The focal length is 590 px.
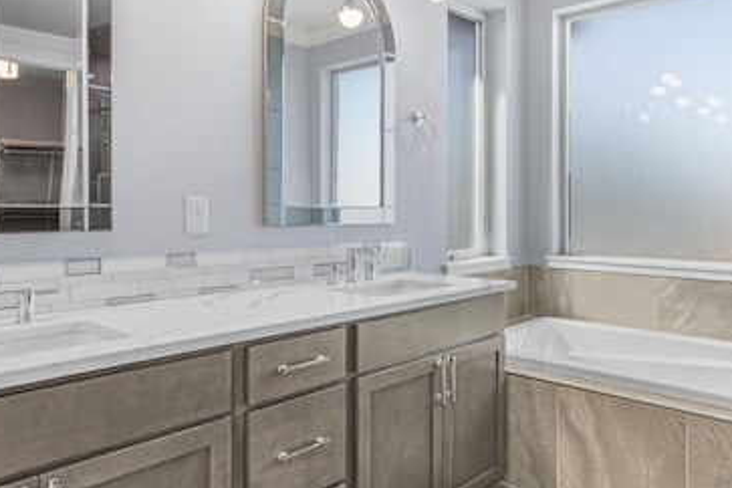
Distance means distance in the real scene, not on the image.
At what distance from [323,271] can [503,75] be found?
176 centimetres

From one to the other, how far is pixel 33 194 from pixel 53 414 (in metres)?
0.74

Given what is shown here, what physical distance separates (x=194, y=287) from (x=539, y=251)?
2208 millimetres

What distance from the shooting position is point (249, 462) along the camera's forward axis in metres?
1.48

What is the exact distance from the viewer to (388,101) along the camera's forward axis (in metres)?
2.61

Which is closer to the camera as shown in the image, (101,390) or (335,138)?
(101,390)

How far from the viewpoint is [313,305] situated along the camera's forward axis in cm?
178

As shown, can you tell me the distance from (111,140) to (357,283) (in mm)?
1033

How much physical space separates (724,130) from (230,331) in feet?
8.84

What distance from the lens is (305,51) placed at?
90.3 inches

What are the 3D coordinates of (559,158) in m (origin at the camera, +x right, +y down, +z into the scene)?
(1.15, -0.51, 3.45)

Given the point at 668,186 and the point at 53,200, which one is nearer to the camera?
the point at 53,200

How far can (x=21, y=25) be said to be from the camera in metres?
1.62

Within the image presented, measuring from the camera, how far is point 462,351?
215cm

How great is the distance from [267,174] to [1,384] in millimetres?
1215

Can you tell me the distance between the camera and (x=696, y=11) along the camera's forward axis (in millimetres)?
2947

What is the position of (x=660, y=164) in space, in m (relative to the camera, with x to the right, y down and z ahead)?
(1.59, -0.43, 3.10)

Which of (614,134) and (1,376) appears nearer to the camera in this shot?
(1,376)

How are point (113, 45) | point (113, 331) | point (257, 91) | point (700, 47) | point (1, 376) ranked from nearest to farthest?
point (1, 376) < point (113, 331) < point (113, 45) < point (257, 91) < point (700, 47)

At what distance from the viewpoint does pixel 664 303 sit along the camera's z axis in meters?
3.00

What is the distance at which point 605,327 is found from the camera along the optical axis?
314cm

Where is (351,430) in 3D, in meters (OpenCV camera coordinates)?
(-0.04, 0.54, 1.75)

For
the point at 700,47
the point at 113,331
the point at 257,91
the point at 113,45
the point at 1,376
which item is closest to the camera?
the point at 1,376
